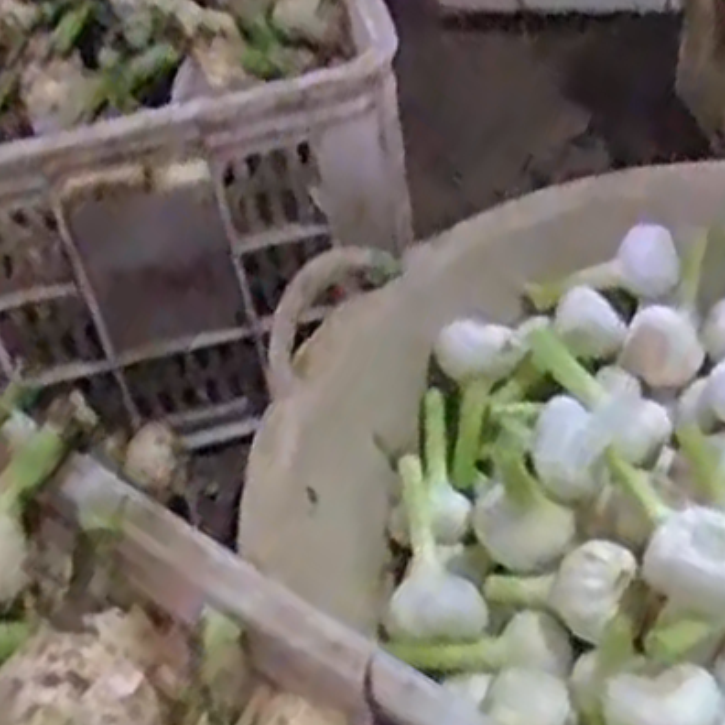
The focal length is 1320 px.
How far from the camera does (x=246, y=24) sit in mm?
895

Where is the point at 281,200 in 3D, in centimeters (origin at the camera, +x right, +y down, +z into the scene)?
(-5.2, -10.3, 83.2)

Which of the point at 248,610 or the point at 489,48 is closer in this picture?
the point at 248,610

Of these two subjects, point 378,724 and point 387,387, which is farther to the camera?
point 387,387

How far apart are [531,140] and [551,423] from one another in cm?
50.0

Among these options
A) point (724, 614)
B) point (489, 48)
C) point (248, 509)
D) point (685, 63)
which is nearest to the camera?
point (724, 614)

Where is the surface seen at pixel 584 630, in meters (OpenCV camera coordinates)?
(0.115, 0.138, 0.687)

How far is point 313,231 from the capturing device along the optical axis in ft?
2.807

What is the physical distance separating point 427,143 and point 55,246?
368 mm

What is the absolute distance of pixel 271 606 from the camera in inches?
18.42

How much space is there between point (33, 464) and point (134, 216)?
0.352 metres

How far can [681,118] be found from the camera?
3.689ft

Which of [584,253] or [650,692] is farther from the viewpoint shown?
[584,253]

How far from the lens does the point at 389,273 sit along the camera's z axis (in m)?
0.815

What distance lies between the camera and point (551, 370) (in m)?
0.800

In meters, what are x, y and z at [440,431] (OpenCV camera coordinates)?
(0.048, 0.042, 0.818)

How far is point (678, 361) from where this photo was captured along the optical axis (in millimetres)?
790

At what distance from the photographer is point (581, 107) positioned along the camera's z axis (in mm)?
1166

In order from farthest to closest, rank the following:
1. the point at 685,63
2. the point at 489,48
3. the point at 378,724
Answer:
the point at 489,48
the point at 685,63
the point at 378,724

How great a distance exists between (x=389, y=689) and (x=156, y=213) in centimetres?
43.9

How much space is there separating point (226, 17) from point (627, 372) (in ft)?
1.185

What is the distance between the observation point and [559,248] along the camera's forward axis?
0.838 meters

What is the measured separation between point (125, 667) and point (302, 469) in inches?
12.03
